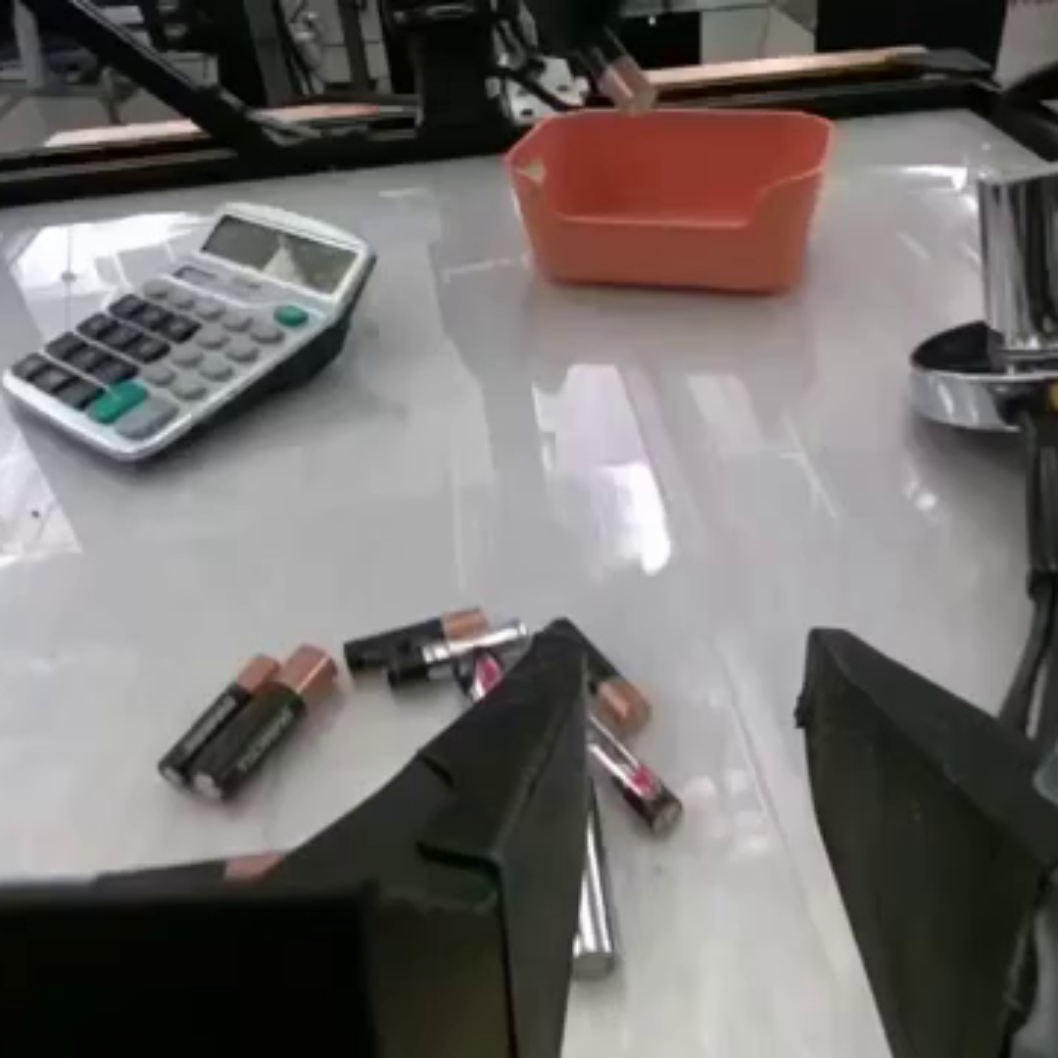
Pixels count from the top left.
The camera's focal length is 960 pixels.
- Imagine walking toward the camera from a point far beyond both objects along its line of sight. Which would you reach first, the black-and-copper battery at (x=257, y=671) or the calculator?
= the calculator
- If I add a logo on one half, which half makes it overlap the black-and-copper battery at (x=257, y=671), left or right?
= left
